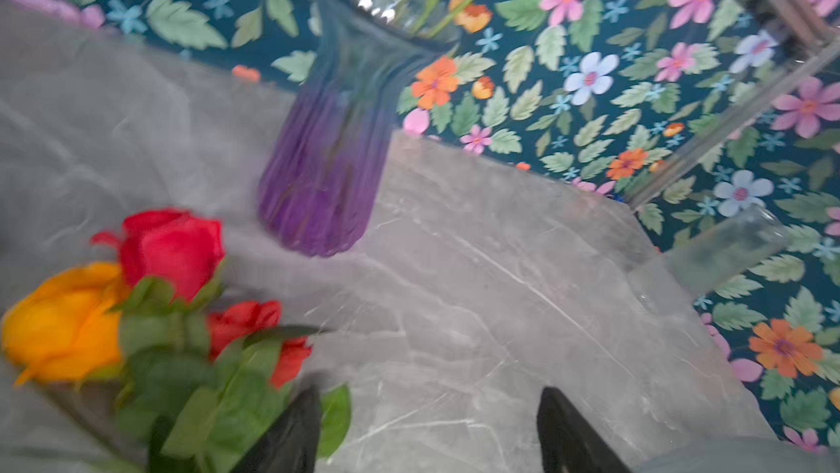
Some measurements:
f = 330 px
Q: With scissors working up from the picture's bottom, which of the red rose seen at column 250, row 317 or the vase do they reach first?
A: The red rose
Q: Viewing this photo on a small screen that starts at the top and scrolls down, which of the vase or the red rose seen at column 250, row 317 comes into view first?
A: The vase
Q: Seen from the camera, would moving rightward make the gripper's sideways miss of the vase worse?
A: Yes
